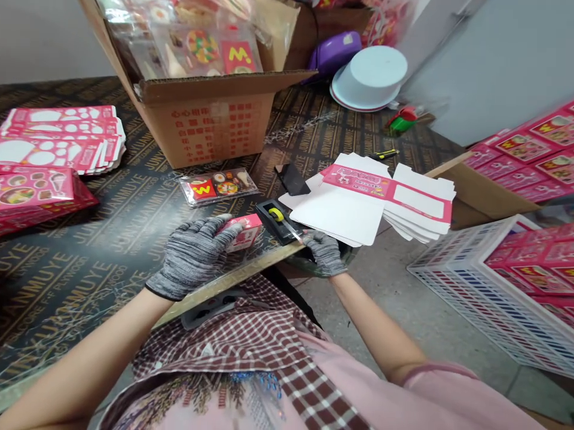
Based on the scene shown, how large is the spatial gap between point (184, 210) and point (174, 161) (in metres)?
0.188

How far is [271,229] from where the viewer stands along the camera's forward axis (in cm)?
47.4

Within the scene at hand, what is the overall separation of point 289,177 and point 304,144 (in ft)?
0.737

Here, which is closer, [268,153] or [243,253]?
[243,253]

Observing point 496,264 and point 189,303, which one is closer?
point 189,303

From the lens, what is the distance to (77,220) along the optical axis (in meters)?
0.397

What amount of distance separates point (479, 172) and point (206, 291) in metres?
1.588

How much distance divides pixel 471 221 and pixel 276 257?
1.563 metres

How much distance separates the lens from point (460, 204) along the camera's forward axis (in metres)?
1.405

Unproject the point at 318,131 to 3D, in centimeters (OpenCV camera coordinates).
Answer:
(12.2, -44.1, 77.6)

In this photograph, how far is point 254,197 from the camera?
547 millimetres

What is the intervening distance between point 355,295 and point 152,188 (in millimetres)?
584

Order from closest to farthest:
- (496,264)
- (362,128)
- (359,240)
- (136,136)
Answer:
(359,240) < (136,136) < (362,128) < (496,264)

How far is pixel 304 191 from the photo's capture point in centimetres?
59.9

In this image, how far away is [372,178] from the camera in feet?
2.171

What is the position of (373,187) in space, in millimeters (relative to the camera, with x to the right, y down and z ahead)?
(267, -114, 634)

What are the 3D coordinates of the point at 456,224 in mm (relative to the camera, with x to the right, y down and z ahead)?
(1189, 84, 1501)

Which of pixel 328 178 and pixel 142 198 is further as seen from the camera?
pixel 328 178

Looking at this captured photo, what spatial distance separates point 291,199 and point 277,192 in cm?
5.4

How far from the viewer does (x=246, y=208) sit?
52.2 centimetres

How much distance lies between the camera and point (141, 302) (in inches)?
8.21

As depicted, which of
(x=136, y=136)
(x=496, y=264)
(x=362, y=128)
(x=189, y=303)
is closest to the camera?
(x=189, y=303)

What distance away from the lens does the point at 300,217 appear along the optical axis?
537 millimetres
